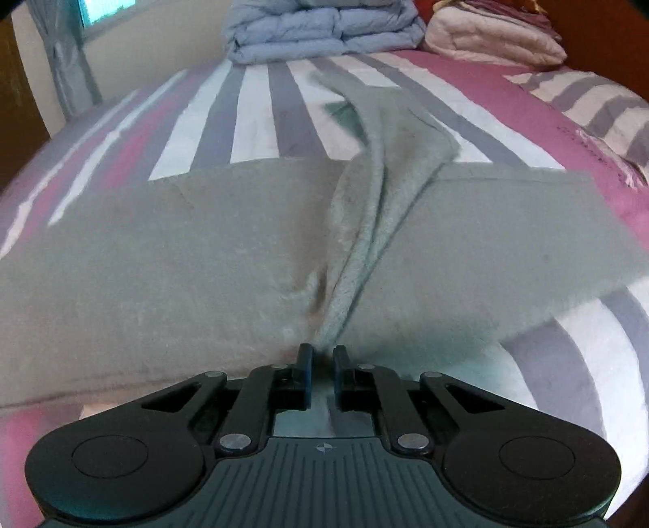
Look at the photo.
Out of the pants at (161, 260) and the point at (451, 172), the one further from the camera is the point at (451, 172).
From the camera's viewpoint, the closer of the point at (444, 88) and the point at (495, 143) is the point at (495, 143).
The camera's distance to the point at (469, 282) comes out to 14.7 cm.
Looking through the camera, the point at (222, 117) is about 36.1 cm away.
The point at (455, 108) is at a depth of 33.3 cm.
